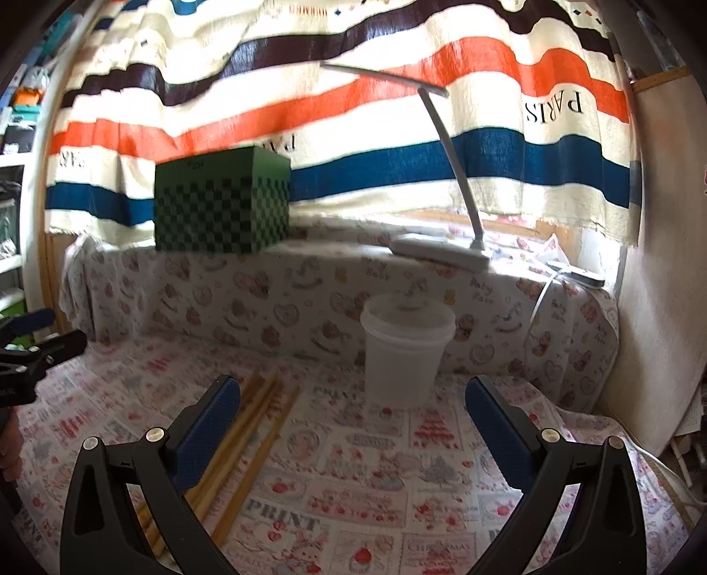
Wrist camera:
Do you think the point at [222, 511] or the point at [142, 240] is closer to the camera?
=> The point at [222, 511].
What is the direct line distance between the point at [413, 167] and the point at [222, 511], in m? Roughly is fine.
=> Approx. 0.46 m.
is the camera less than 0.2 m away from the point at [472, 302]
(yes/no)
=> No.
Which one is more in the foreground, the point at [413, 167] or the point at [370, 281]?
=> The point at [370, 281].
